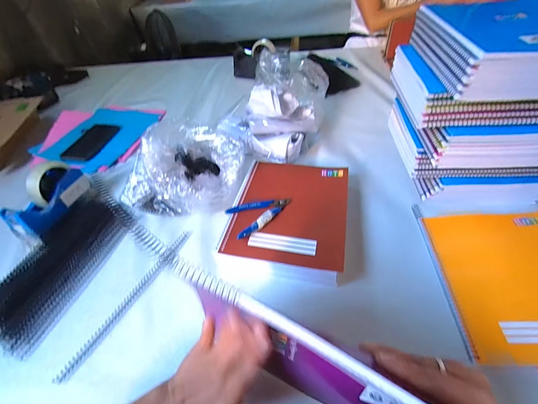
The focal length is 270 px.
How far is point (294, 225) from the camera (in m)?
0.49
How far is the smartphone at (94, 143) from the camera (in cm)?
77.6
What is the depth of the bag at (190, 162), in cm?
55.4
